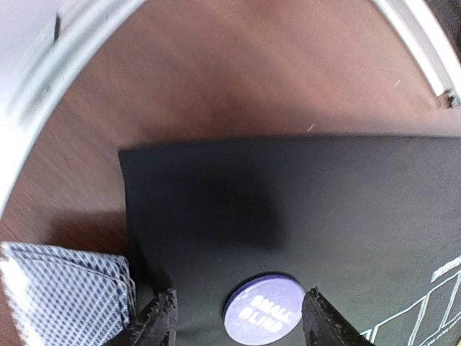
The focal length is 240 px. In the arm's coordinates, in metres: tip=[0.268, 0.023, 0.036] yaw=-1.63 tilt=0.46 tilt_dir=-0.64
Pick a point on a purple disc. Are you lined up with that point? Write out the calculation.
Purple disc: pixel (263, 311)
Spot straight below the gripper: (229, 283)
Offset right in the image ≈ 0.018 m
Offset up in the image ≈ -0.021 m
Image right, in the arm's axes = (cos(yaw), sin(yaw)) = (cos(-1.63), sin(-1.63)) = (-0.059, -0.998)
Image up, in the arm's axes = (-sin(yaw), cos(yaw)) = (0.998, -0.059)
Move = offset right · image right + offset up · image up = 0.018 · (-0.059, -0.998) + (-0.021) · (0.998, -0.059) = (-0.022, -0.017) m
Target = tip + move = (0.268, 0.023) + (-0.022, -0.017) = (0.246, 0.006) m
Distance to move = √((-0.022)² + (-0.017)²) = 0.028 m
Lined up (within 0.02 m)? 0.028 ≥ 0.02, so no
